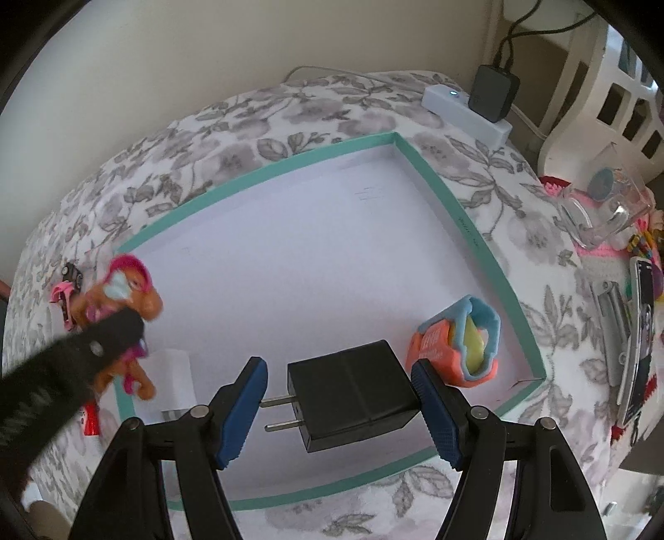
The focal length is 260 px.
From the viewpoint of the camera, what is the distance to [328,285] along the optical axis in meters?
0.18

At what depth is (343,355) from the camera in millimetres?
109

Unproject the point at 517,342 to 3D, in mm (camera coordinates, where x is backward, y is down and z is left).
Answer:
(-140, 34, -123)

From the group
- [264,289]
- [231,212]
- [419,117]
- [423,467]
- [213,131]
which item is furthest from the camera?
[213,131]

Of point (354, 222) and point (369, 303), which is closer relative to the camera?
point (369, 303)

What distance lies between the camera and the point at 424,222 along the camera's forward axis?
189 mm

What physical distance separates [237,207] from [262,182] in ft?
0.11

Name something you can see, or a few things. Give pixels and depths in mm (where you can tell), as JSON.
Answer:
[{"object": "glass jar", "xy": [602, 208]}, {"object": "black plug adapter", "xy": [353, 391], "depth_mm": 99}, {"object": "toy dog", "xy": [133, 291], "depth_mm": 104}, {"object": "white power strip", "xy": [465, 108], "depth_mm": 211}]

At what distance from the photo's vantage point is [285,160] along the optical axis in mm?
186

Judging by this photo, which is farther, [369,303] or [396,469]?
[369,303]

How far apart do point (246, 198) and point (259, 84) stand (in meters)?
0.30

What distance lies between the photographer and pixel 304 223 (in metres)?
0.20

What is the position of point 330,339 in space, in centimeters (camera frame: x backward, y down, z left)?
(-16.4, 3.0, 0.4)

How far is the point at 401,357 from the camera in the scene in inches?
6.15

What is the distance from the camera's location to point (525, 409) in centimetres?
13.6

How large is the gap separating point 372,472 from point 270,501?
6.4 centimetres

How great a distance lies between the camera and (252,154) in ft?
0.77

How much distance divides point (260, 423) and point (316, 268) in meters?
0.11
